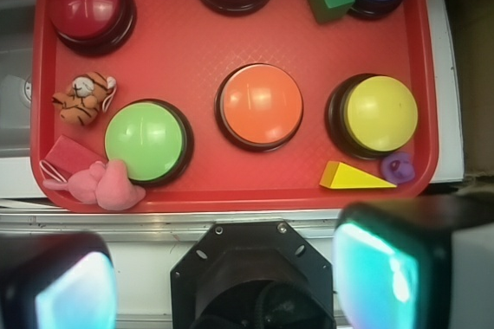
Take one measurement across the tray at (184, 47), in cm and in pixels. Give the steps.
Actual span ≈ 40.5 cm
Edges: (34, 74), (432, 74)
Span in pixels = 432 - 34 = 398 px
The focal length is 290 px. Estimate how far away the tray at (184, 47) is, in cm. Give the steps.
Distance = focal length · actual span / span in pixels = 290 · 40.5 / 398 = 29.5 cm
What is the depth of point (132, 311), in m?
0.276
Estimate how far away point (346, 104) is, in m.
0.264
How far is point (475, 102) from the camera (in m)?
0.284
